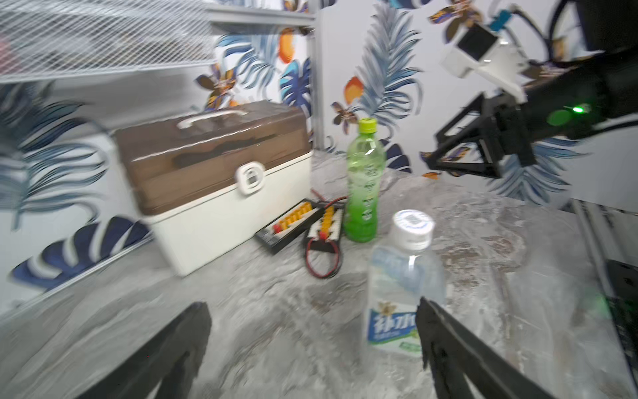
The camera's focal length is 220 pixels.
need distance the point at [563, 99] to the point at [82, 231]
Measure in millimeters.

Straight line: 711 mm.

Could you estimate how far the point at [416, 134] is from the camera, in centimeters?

Its depth is about 68.8 cm.

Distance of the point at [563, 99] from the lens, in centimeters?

I'd say 21.3 cm.

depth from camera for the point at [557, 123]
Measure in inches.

About 8.5 in from the camera.

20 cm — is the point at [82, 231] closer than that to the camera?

no

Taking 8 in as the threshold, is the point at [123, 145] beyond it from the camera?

yes

